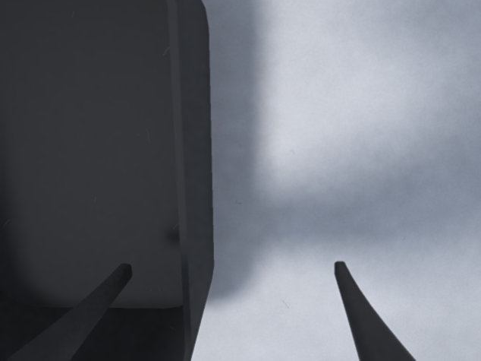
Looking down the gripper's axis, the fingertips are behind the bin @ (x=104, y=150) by 0.9 inches.
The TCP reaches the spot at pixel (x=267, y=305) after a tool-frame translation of 0.5 inches to the right, 1.6 inches down and 1.2 inches forward.
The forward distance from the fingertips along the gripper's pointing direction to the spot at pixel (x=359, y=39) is 1.1 inches.
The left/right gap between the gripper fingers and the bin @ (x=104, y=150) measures 2.3 inches to the left.
